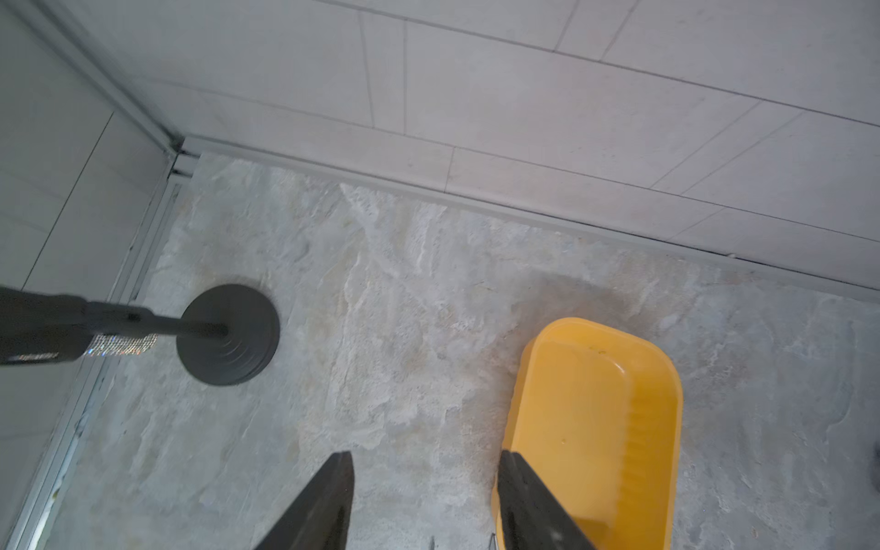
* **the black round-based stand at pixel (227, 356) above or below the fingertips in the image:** above
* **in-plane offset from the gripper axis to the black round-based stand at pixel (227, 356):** left: 0.221 m; down: 0.128 m
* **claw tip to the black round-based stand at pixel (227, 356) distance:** 0.328 m
